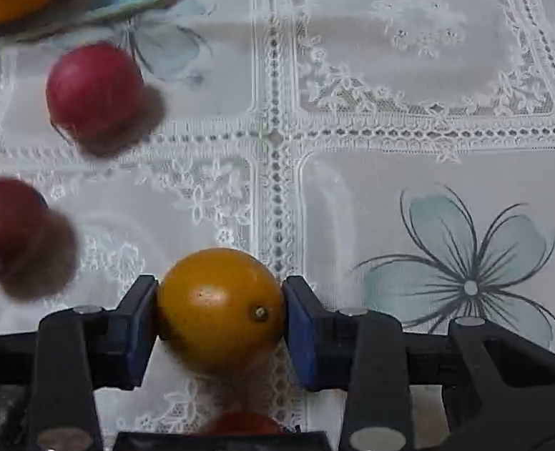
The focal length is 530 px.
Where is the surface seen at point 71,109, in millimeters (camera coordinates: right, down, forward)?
(-80, -44, 192)

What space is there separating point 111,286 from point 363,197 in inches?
3.81

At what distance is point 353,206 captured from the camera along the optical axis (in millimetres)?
193

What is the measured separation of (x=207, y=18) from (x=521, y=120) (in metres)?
0.149

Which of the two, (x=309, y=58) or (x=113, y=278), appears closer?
(x=113, y=278)

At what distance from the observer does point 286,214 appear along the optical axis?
7.60 inches

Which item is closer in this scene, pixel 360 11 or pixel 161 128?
pixel 161 128

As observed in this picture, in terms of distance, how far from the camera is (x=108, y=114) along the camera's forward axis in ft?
0.643

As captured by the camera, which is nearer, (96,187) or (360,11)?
(96,187)

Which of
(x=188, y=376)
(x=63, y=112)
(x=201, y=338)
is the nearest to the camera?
(x=201, y=338)

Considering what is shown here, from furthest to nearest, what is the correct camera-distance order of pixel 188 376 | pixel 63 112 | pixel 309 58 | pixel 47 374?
pixel 309 58
pixel 63 112
pixel 188 376
pixel 47 374

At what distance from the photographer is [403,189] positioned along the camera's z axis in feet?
0.643

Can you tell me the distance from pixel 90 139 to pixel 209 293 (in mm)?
117

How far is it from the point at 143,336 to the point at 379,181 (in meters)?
0.117

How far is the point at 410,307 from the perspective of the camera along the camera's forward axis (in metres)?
0.178

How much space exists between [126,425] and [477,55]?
0.210 metres

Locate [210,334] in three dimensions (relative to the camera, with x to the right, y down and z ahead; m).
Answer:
(-0.015, 0.026, 0.124)

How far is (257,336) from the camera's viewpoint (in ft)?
0.415

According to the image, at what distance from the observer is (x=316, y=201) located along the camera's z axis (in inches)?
7.67

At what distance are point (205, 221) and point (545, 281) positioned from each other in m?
0.130

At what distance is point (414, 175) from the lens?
0.198 meters

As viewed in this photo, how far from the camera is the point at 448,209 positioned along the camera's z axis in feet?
0.631

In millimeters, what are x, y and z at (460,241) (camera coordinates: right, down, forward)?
(67, 7, 187)
